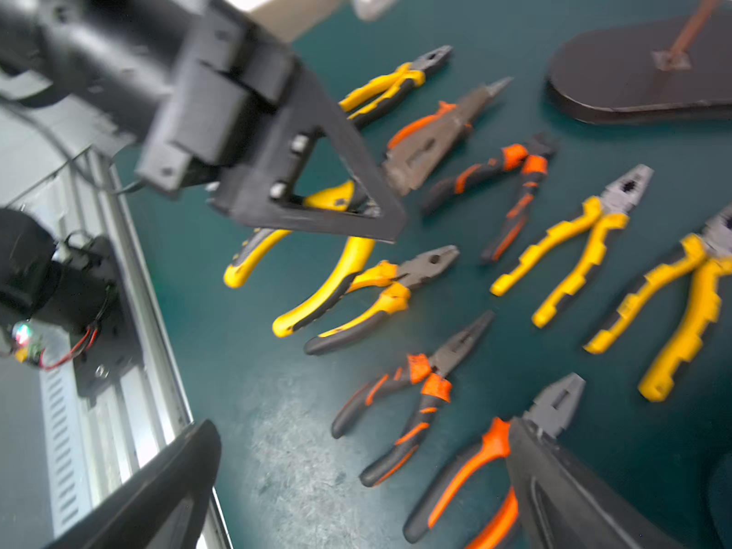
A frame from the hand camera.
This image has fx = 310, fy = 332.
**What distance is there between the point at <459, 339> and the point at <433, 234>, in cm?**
10.5 cm

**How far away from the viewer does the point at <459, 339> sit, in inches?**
10.9 in

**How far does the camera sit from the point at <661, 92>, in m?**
0.319 m

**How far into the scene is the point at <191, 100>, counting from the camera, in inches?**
4.4 in

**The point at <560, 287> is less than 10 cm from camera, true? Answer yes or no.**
No

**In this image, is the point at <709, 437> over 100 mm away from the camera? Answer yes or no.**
Yes

